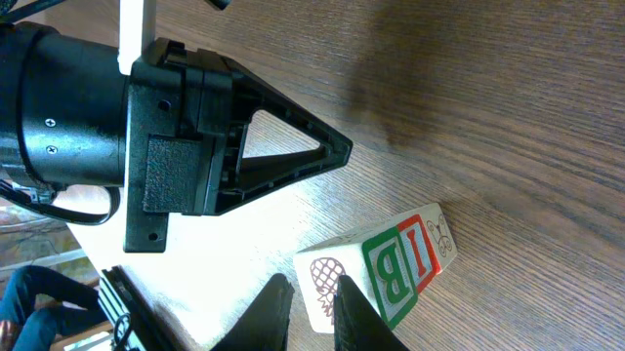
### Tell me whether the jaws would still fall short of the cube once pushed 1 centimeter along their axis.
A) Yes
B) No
A

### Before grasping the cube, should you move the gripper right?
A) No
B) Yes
B

